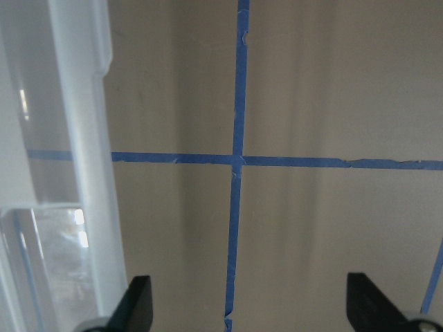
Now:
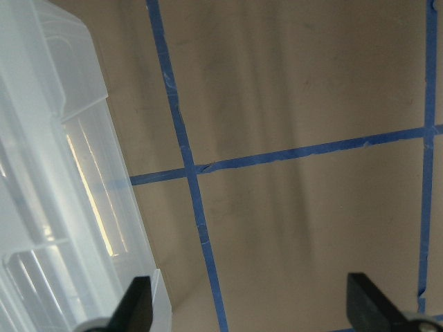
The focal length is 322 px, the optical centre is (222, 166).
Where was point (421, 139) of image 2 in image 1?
[230, 166]
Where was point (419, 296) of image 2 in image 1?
[225, 317]
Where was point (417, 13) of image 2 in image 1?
[227, 44]
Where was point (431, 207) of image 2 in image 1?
[238, 234]
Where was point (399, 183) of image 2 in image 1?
[207, 205]
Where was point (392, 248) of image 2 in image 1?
[200, 266]
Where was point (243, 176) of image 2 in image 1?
[51, 169]
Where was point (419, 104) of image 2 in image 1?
[227, 133]
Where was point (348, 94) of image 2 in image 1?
[158, 109]
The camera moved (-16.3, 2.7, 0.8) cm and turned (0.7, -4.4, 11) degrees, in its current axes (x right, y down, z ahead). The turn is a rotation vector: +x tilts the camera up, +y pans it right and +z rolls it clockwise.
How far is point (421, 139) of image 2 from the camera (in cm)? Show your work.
Same point in image 1: (230, 166)
Lens distortion: small
With the camera's turn undone = (230, 166) rotated by (-0.7, 4.4, -11) degrees = (255, 166)
Disparity in x = 255 − 421 = -166 px
Pixels from centre = 255 − 222 = 33 px
Depth = (focal length × move right − pixels from centre × move ahead) ÷ disparity = (322 × (-16.3) − 33 × 0.8) ÷ (-166) = (-5248.6 − 26.4) ÷ (-166) = -5275 ÷ (-166) = 31.8 cm
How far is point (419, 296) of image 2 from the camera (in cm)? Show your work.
Same point in image 1: (225, 317)
Lens distortion: small
With the camera's turn undone = (225, 317) rotated by (-0.7, 4.4, -11) degrees = (279, 317)
Disparity in x = 279 − 419 = -140 px
Pixels from centre = 279 − 222 = 57 px
Depth = (focal length × move right − pixels from centre × move ahead) ÷ disparity = (322 × (-16.3) − 57 × 0.8) ÷ (-140) = (-5248.6 − 45.6) ÷ (-140) = -5294.2 ÷ (-140) = 37.8 cm
